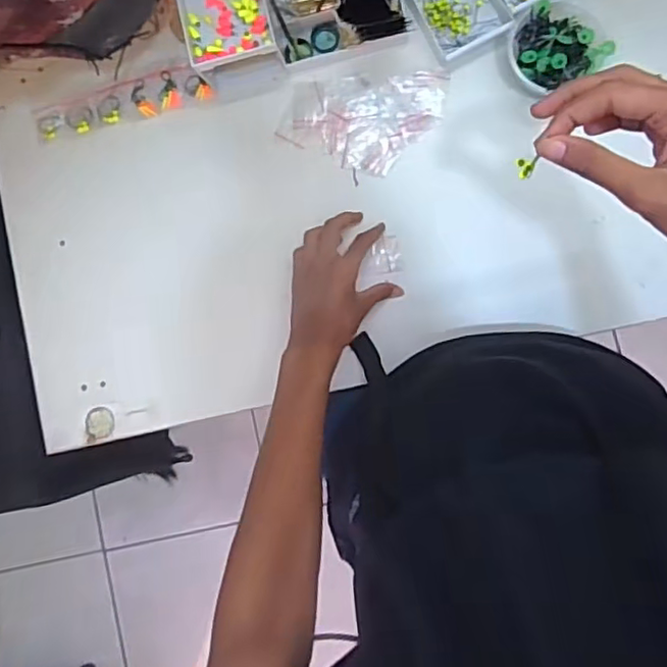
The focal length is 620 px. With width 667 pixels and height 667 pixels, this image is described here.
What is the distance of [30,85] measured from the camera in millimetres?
693

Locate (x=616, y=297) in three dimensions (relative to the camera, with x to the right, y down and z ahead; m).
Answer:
(0.299, -0.045, 0.673)

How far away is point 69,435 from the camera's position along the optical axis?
0.72 m

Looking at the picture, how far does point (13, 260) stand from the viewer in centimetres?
71.1

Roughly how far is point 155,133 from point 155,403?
313 millimetres

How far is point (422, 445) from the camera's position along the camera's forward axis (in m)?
0.50

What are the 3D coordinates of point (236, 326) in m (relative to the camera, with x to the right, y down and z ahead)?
(-0.116, -0.014, 0.732)

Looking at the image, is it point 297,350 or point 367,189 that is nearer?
point 297,350

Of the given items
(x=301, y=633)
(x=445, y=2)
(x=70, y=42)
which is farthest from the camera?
(x=445, y=2)

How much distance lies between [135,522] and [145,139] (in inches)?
41.42

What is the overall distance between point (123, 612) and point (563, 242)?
4.204 feet

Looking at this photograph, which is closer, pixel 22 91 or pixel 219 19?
pixel 219 19

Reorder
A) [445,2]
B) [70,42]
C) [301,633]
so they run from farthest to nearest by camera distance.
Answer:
[445,2], [70,42], [301,633]

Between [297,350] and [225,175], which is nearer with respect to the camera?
[297,350]

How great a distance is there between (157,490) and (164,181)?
97.7 cm

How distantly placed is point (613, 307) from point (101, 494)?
120.6 cm

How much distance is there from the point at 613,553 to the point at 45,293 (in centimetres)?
63.1

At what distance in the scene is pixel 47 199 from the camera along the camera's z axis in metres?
0.70

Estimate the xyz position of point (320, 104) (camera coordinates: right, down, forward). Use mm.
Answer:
(-15, -262, 664)

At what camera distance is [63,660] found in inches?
58.03

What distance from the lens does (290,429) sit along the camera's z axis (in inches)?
21.57

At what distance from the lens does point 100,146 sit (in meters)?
0.69

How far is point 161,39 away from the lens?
0.67 m
